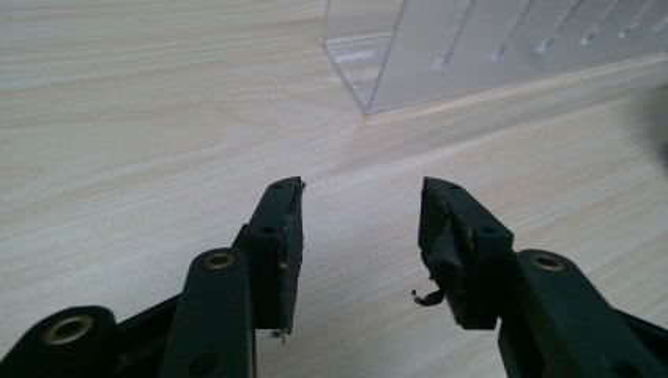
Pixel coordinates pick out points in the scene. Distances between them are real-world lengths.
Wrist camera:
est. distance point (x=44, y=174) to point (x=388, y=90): 16 cm.
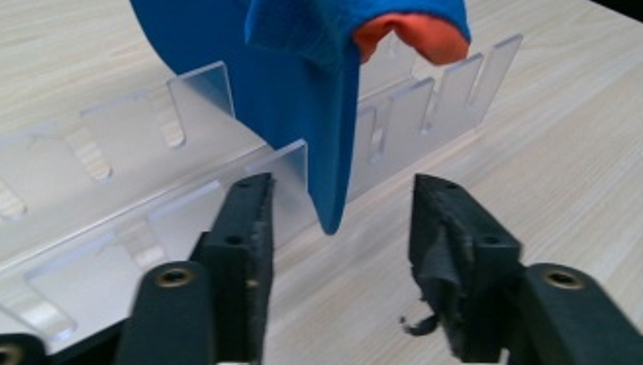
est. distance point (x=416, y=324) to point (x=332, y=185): 9 cm.
